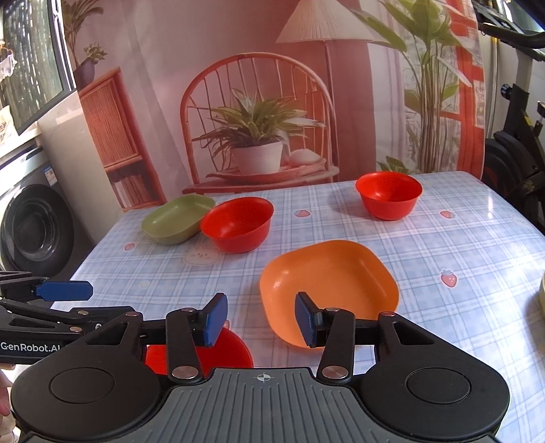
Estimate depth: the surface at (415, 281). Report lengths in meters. 0.279 meters
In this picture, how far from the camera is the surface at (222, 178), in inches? 28.7 inches
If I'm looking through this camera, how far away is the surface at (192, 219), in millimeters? 509 millimeters
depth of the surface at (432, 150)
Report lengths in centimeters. 59.1 centimeters
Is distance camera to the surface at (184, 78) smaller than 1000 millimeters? yes
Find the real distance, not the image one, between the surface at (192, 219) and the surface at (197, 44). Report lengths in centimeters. 44.7 centimeters
